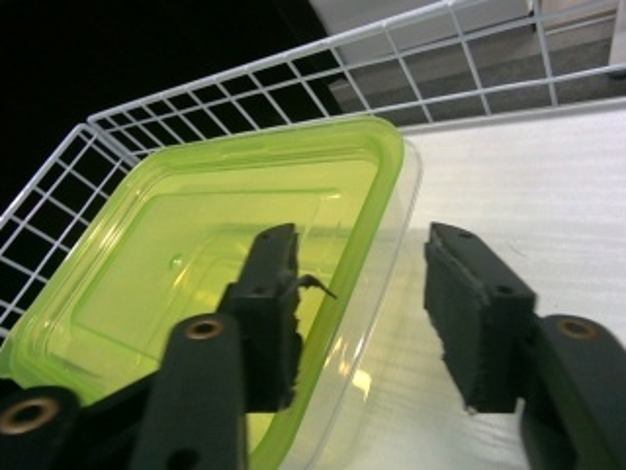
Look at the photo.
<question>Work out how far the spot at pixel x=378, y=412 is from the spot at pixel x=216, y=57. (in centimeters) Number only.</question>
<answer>141.5</answer>
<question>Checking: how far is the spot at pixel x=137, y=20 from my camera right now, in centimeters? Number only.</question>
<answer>116.5</answer>
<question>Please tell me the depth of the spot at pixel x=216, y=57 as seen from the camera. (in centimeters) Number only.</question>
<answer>135.8</answer>
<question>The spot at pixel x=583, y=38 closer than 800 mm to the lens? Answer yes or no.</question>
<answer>No</answer>
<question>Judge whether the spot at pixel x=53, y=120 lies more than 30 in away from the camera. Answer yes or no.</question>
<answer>Yes</answer>
